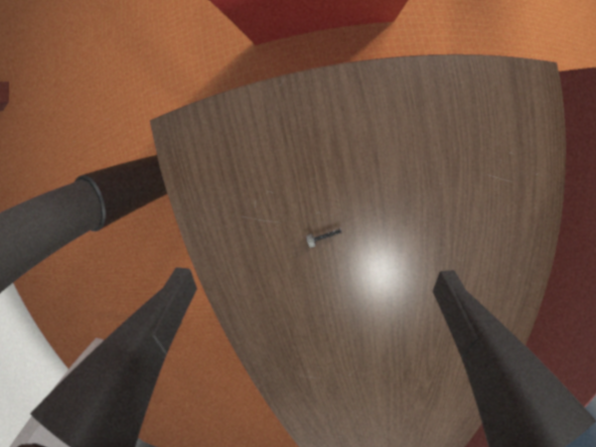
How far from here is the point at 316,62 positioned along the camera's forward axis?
84.6 cm

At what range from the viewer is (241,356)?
0.389 meters

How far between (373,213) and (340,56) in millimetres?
835

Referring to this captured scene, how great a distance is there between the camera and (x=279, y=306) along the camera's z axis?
33.5 cm

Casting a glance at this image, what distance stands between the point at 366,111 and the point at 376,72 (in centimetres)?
4.2

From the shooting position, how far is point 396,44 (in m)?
0.775

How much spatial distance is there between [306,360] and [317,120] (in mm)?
349

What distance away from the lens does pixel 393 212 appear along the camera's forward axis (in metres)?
0.270

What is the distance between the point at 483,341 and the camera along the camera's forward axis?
61 millimetres

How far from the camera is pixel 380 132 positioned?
0.789 feet

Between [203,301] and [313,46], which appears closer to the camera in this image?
[313,46]

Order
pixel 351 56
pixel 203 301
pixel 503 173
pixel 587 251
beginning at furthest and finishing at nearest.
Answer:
1. pixel 203 301
2. pixel 351 56
3. pixel 587 251
4. pixel 503 173

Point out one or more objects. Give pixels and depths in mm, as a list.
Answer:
- bolt (322, 237): 280 mm

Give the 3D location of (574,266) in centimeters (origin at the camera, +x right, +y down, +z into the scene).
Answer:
(57.6, 10.5, 30.9)

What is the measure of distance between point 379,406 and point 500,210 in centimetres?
43.3

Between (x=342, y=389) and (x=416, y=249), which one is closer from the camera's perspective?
(x=416, y=249)

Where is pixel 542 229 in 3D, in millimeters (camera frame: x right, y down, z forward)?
(347, 15, 249)

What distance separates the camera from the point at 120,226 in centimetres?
123.7
